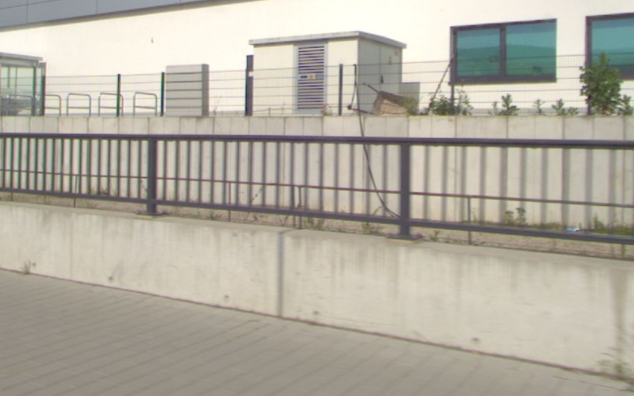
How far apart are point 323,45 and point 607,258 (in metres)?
8.67

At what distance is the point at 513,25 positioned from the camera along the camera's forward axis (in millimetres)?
17855

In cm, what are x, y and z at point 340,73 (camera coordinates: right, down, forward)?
(55, -278, 1633)

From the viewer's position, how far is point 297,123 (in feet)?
51.8

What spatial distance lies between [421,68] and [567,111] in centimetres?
541

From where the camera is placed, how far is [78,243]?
6598 millimetres

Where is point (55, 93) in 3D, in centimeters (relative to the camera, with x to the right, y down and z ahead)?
(-831, -317, 2190)

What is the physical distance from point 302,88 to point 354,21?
3991mm

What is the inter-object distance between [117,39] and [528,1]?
1485cm

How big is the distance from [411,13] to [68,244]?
14.3m

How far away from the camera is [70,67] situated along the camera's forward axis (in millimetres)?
26661

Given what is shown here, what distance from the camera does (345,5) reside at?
20061 mm

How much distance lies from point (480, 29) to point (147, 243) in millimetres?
14164

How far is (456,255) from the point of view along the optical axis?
10695 mm

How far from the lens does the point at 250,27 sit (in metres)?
21.9

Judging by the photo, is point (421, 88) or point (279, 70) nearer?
point (279, 70)

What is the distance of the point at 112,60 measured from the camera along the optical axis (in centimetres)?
2539

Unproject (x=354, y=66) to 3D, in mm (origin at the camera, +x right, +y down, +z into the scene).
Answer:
(846, -2906, 16153)

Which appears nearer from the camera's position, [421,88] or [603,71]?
[603,71]

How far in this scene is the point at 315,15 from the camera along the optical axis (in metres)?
20.6

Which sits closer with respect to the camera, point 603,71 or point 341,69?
point 603,71

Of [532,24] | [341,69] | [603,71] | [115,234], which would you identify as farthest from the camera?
[532,24]

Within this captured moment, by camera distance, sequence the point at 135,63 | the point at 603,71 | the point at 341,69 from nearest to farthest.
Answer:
1. the point at 603,71
2. the point at 341,69
3. the point at 135,63
